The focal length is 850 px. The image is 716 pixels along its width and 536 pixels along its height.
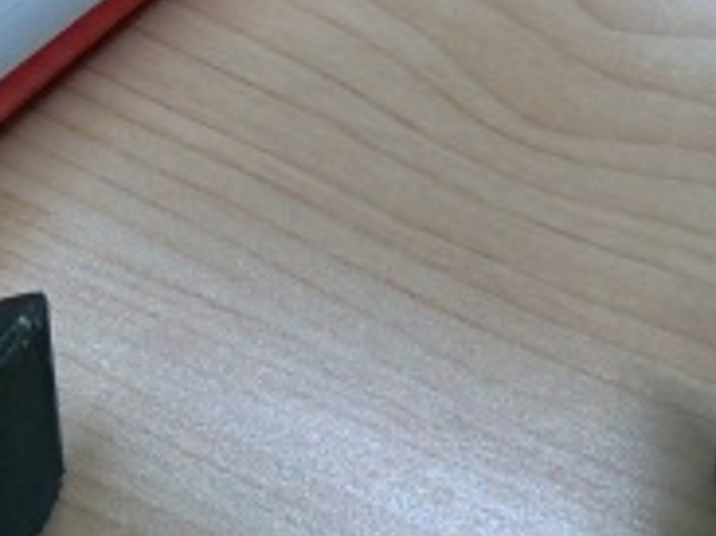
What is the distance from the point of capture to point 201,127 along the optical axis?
5.09 inches

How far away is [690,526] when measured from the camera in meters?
0.102

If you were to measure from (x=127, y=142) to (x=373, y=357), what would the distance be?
0.051m

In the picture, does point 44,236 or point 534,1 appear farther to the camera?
point 534,1

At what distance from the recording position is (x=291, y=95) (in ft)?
0.436

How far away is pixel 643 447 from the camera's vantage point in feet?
0.351

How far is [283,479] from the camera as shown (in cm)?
10.3

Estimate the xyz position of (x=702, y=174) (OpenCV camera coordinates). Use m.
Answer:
(0.050, -0.014, 0.128)

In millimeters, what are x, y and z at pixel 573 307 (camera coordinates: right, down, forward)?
(29, 5, 116)

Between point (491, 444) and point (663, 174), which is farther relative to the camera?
point (663, 174)

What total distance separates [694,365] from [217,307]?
6.3cm

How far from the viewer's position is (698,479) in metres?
0.105

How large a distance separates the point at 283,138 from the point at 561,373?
5.3cm

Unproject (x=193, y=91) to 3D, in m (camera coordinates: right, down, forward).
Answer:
(-0.026, -0.027, 0.133)

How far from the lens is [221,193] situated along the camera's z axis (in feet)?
0.405

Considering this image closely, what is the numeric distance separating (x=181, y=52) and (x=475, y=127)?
48 millimetres

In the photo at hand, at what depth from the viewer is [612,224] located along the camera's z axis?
12.3cm

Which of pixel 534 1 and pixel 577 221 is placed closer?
pixel 577 221

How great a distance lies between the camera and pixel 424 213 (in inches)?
4.84

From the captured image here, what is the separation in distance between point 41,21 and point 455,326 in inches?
2.75
